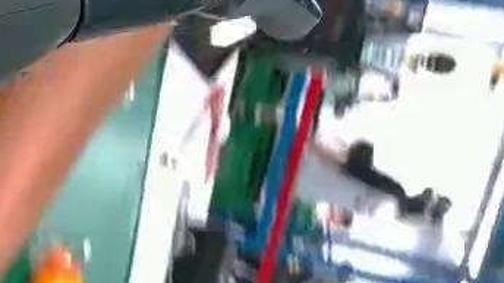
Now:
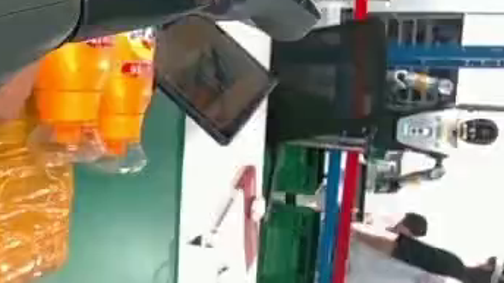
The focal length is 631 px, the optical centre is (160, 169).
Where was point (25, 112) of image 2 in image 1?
hidden
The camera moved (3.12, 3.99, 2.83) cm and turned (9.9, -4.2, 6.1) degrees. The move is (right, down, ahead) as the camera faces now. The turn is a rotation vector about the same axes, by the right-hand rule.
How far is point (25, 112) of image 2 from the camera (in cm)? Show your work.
In image 1: hidden, so can't triangulate
Estimated depth ≈ 52.8 cm
